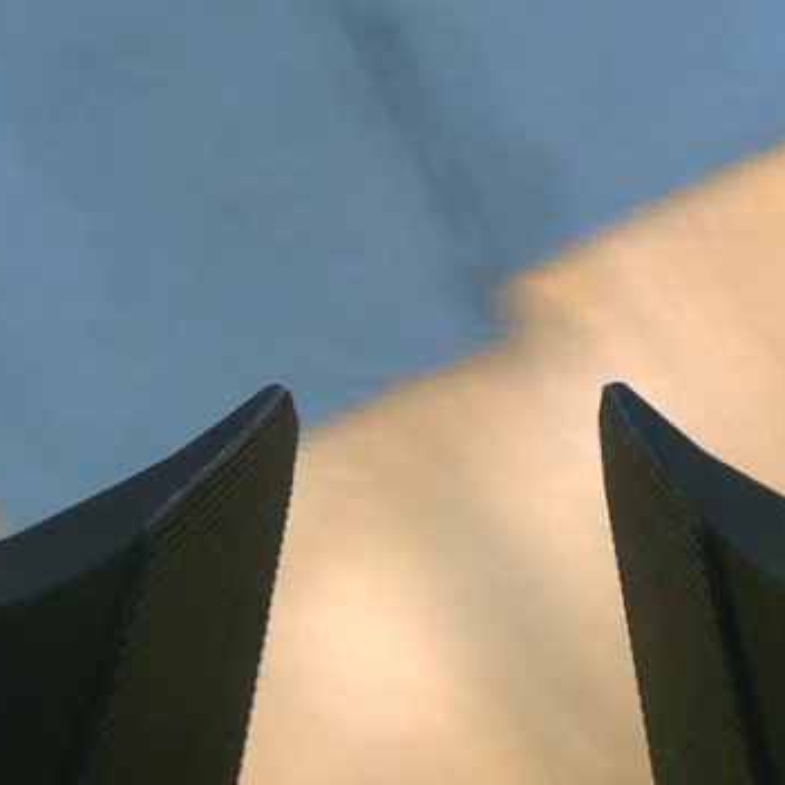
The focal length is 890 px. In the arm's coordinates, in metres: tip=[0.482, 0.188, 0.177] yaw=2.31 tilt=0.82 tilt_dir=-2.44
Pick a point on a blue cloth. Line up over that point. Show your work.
Blue cloth: pixel (186, 70)
Going straight down, the gripper lands at: (446, 321)
Offset right in the image ~ -0.087 m
Offset up in the image ~ 0.086 m
Image right, in the arm's axes = (cos(yaw), sin(yaw)) = (cos(2.31), sin(2.31)) = (-0.674, 0.739)
Image up, in the arm's axes = (-sin(yaw), cos(yaw)) = (-0.739, -0.674)
Move = offset right * image right + offset up * image up = -0.087 * (-0.674, 0.739) + 0.086 * (-0.739, -0.674) = (-0.005, -0.122) m
Goal = tip + move = (0.482, 0.188) + (-0.005, -0.122) = (0.477, 0.066) m
Length of the move = sqrt((-0.005)**2 + (-0.122)**2) = 0.122 m
Already lined up (within 0.02 m)? 0.122 >= 0.02, so no
